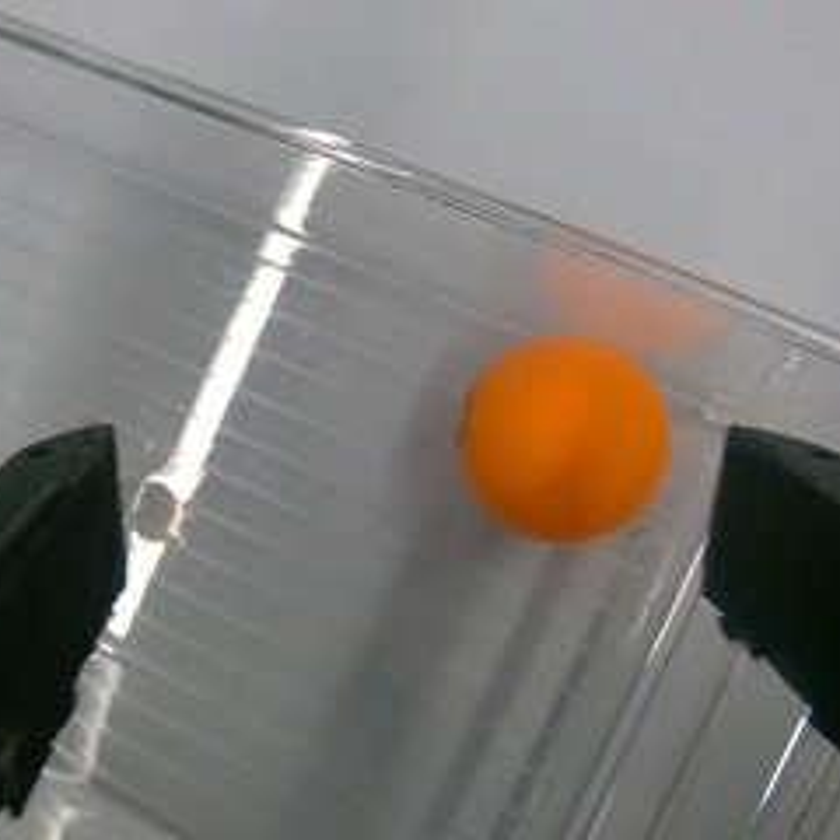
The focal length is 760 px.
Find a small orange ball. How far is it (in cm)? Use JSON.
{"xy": [565, 446], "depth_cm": 13.6}
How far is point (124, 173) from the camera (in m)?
0.20
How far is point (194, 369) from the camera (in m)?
0.19
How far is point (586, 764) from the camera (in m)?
0.18
